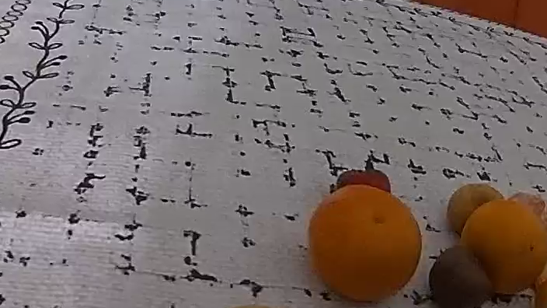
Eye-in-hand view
Query: The small orange fruit @ column 364, row 234 or the brown fruit @ column 459, row 283, which one is longer in real life?
Result: the small orange fruit
Query: Moving the small orange fruit @ column 364, row 234 toward the brown fruit @ column 459, row 283: is that a move to the left or to the right in this view?
Result: right
Query: If you start at the brown fruit @ column 459, row 283 and move toward the small orange fruit @ column 364, row 234 in the picture, do you go down or up?
Result: up
